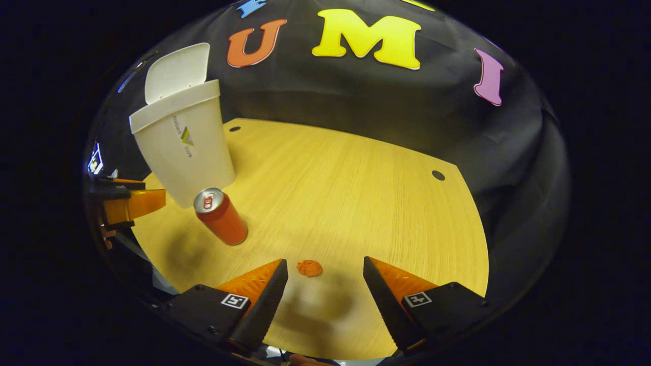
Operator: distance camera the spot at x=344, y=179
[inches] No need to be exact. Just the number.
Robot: 17
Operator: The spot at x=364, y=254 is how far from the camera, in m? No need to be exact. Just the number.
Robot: 0.28
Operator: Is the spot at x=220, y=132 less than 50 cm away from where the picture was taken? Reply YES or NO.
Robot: YES
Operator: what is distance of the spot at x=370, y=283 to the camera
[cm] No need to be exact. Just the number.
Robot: 12
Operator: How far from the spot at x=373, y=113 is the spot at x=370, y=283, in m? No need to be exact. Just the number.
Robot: 0.60
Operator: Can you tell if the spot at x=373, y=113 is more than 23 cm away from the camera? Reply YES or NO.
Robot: YES
